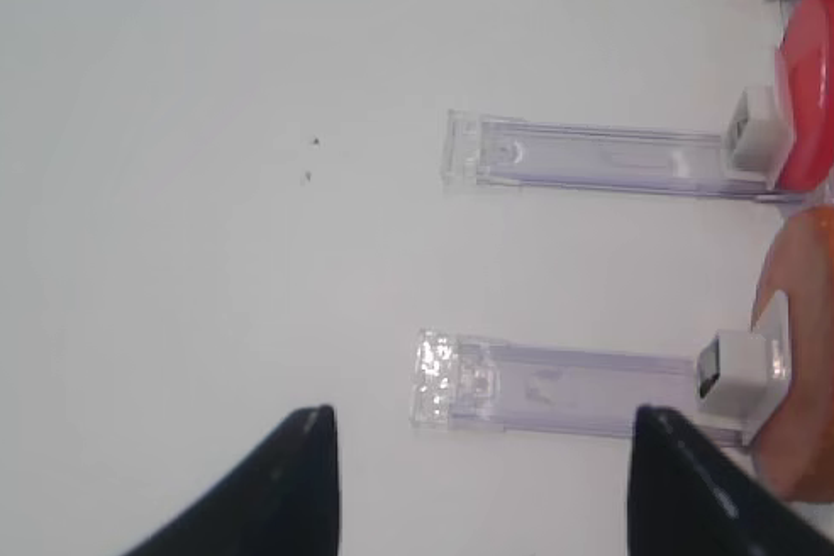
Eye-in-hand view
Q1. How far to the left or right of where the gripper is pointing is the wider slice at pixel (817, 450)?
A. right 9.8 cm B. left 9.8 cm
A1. A

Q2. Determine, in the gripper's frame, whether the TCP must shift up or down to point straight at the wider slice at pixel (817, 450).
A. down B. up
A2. A

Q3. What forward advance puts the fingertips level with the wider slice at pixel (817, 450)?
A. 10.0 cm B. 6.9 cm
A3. A

